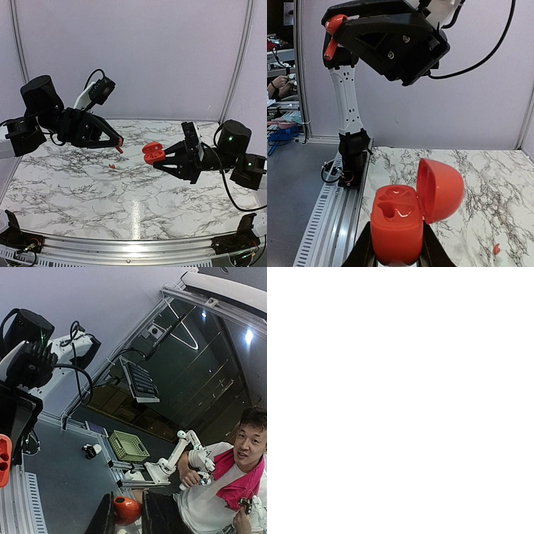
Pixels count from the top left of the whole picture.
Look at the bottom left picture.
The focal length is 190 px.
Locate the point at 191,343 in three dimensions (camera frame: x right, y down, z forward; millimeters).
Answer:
(1038, -1023, 3172)

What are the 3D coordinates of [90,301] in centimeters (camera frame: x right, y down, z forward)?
(-15.0, -35.2, 59.1)

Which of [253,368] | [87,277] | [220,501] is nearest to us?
[87,277]

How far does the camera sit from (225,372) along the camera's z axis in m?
4.026

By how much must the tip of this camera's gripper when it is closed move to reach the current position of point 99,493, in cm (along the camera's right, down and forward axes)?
(-12.2, 29.5, 54.7)

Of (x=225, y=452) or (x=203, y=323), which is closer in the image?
(x=225, y=452)

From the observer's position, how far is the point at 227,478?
2.451 ft

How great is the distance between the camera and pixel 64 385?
74.0cm

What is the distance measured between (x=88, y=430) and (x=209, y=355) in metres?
3.264

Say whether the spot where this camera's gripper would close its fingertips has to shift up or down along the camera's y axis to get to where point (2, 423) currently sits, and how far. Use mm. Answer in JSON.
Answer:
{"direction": "up", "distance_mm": 28}

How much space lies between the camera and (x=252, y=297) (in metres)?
0.331

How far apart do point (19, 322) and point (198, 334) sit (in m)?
3.375

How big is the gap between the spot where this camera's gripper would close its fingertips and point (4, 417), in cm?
18.2

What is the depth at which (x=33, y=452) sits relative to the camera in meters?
0.555

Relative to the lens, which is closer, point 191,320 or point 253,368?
point 191,320

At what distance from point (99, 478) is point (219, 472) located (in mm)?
552

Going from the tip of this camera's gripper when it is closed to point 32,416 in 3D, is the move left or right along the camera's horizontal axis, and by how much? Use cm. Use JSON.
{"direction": "left", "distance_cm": 12.6}

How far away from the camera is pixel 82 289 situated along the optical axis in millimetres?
552

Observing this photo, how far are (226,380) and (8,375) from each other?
4.757m

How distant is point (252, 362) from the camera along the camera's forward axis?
3404 mm

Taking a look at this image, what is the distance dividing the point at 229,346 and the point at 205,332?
874 mm

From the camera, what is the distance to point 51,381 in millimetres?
500

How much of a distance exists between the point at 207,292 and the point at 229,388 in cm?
463.0

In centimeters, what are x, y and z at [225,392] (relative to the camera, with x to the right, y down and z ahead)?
(240.5, -20.3, 451.5)

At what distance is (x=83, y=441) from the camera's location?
2.740ft

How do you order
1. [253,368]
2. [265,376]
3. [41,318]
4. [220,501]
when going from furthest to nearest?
[253,368] → [265,376] → [220,501] → [41,318]

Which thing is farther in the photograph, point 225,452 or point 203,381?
point 203,381
